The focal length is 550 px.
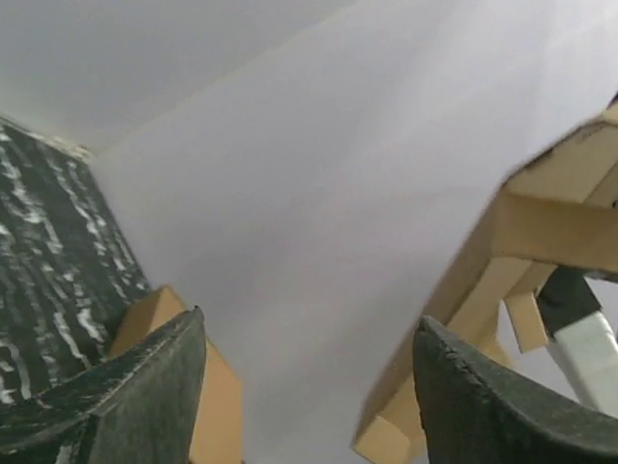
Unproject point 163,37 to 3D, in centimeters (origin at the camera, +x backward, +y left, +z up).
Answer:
(-78.9, 20.6, 27.5)

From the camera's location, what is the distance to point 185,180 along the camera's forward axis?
3.053 ft

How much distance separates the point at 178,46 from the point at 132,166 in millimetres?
229

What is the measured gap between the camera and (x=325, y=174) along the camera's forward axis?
0.905 meters

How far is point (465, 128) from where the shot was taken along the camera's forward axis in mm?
886

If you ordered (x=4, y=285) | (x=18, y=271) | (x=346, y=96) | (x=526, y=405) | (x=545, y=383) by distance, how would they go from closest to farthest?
(x=526, y=405) → (x=4, y=285) → (x=18, y=271) → (x=545, y=383) → (x=346, y=96)

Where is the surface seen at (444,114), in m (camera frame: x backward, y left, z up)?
(-0.894, -0.219, 0.189)

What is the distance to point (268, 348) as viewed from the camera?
86.4cm

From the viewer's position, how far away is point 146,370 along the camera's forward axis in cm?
10.2

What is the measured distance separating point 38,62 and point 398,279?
58.3 cm

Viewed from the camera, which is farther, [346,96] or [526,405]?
[346,96]

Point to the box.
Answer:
(547,233)

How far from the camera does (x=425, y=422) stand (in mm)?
133

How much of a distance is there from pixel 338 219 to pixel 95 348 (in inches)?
17.08

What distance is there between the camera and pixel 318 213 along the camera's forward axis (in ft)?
2.934

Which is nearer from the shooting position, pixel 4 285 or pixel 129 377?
pixel 129 377

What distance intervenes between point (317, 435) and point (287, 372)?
107 mm

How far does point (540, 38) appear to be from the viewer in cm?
88.9
